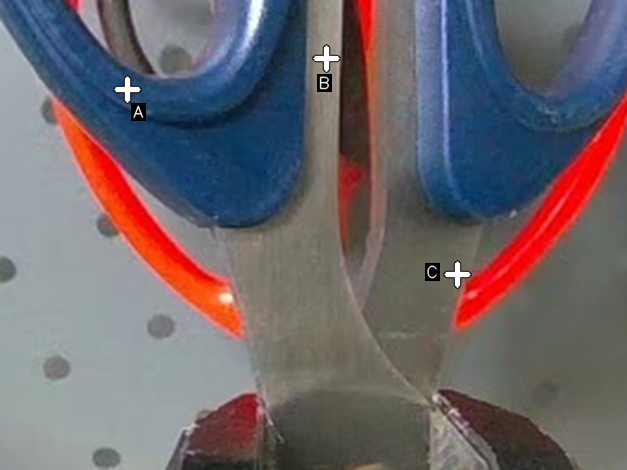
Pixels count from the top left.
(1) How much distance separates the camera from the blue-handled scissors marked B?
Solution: 8.3 cm
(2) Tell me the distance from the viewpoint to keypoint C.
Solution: 9.1 cm
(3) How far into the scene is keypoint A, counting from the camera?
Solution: 7.6 cm
